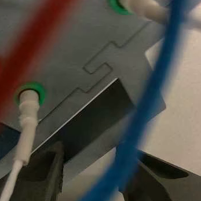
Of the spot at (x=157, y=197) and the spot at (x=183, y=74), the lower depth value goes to the spot at (x=157, y=197).
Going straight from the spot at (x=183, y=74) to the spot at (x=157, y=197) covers 17.8 centimeters.
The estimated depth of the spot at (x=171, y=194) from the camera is 7.8 centimeters.
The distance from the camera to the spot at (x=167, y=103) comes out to 26.3 centimeters.
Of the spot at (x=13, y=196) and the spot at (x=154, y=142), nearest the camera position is the spot at (x=13, y=196).
